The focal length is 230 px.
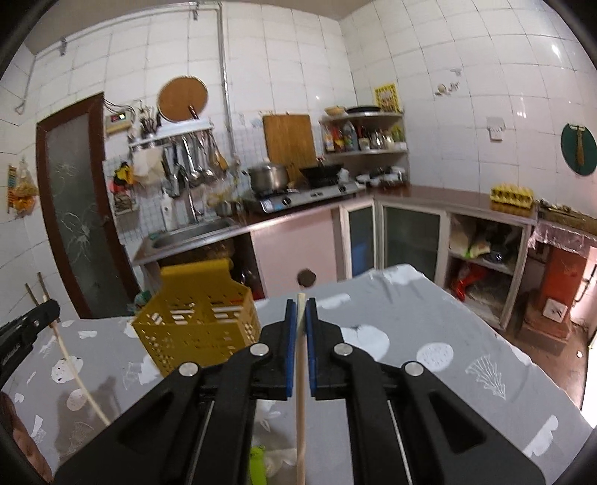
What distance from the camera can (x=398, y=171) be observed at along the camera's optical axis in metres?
1.72

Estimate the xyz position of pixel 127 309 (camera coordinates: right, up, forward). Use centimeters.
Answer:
(-130.2, -48.8, 132.8)

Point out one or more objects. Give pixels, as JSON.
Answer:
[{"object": "green-handled utensil", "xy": [257, 464]}]

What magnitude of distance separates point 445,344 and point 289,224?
3.543ft

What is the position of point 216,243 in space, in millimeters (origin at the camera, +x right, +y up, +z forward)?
(-417, 5, 1115)

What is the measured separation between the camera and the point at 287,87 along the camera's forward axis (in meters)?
1.58

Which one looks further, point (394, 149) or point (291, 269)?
point (394, 149)

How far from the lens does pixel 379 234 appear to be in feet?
5.15

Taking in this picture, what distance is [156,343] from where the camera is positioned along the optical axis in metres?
0.22

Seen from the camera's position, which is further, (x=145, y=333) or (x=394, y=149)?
(x=394, y=149)

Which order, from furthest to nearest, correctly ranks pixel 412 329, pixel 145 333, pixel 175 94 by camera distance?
pixel 175 94 → pixel 412 329 → pixel 145 333

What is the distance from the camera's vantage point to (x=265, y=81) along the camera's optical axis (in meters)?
1.48

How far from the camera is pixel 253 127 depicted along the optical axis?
5.037 ft

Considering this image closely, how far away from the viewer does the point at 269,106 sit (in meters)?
1.56

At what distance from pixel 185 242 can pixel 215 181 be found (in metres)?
0.64

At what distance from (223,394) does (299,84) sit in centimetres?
211.5

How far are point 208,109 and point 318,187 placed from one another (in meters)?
0.97

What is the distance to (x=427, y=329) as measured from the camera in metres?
0.31
